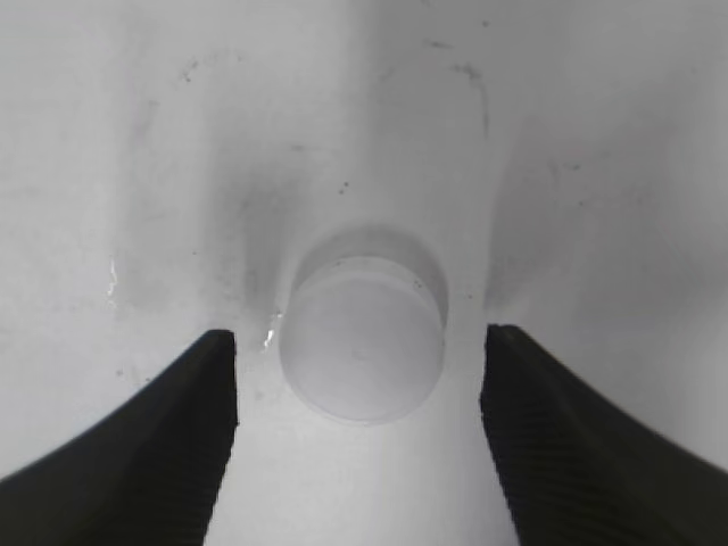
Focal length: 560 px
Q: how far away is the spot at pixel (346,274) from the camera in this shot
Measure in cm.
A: It's about 12.3 cm away.
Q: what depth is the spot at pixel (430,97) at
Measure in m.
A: Estimated at 0.116 m.
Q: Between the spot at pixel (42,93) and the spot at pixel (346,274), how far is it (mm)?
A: approx 76 mm
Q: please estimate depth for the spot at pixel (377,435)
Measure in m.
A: I'd say 0.139 m.
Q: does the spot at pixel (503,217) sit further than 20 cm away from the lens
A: No.
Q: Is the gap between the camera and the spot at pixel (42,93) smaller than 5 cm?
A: No.
